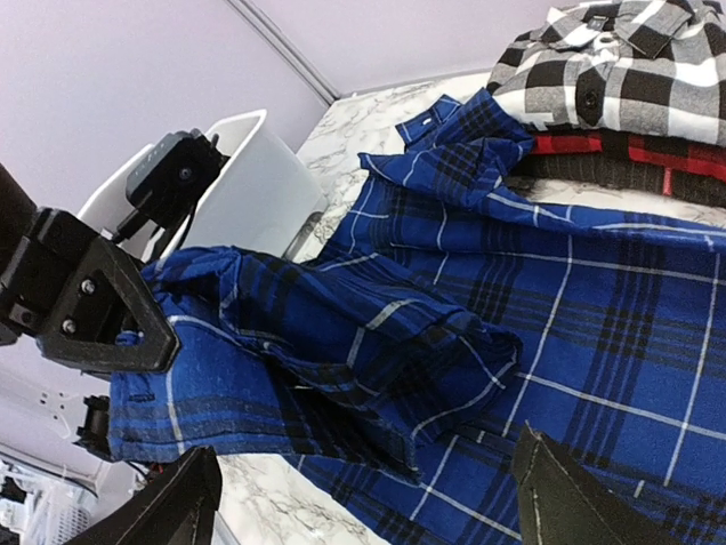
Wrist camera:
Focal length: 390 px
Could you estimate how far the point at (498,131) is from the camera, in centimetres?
32.1cm.
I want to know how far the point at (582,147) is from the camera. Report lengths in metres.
0.289m.
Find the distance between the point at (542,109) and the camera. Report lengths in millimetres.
282mm.
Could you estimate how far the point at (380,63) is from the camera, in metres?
0.666m.
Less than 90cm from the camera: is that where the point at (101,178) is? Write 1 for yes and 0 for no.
1
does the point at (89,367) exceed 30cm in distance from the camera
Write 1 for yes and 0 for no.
0
